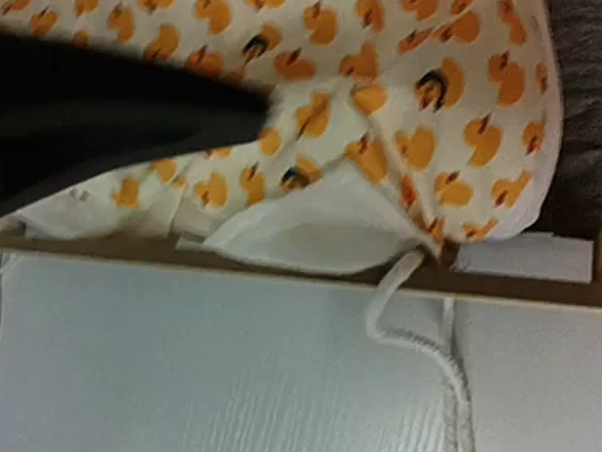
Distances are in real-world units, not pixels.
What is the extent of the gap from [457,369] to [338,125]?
179mm

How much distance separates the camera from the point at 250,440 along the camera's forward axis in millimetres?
306

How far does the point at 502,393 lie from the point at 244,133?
0.779ft

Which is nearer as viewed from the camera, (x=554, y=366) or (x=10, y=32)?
(x=10, y=32)

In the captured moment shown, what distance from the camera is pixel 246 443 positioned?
30.6 cm

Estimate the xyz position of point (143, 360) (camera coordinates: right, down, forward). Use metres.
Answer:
(-0.103, 0.088, 0.335)

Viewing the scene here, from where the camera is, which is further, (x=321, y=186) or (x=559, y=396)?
(x=559, y=396)

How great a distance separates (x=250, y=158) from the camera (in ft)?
0.573

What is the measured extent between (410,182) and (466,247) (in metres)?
0.137

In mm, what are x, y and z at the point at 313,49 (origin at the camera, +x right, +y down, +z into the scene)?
(5, -59, 173)

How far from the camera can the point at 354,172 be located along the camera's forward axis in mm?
159

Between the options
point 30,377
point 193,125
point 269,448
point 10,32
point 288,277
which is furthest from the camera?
point 30,377

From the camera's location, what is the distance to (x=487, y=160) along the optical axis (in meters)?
0.160

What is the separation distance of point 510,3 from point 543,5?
0.102ft

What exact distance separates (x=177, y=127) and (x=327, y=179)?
80 millimetres

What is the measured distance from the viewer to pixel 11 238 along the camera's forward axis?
0.837ft

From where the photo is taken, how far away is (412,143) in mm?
157

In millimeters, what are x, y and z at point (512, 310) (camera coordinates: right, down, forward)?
(116, 44, 277)

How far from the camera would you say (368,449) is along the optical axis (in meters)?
0.285

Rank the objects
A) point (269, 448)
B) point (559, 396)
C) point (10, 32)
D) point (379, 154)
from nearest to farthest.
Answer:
point (10, 32) < point (379, 154) < point (559, 396) < point (269, 448)

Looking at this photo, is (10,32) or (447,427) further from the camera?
(447,427)

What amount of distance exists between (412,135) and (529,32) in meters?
0.057

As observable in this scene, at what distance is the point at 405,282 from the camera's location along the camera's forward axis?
0.635 ft
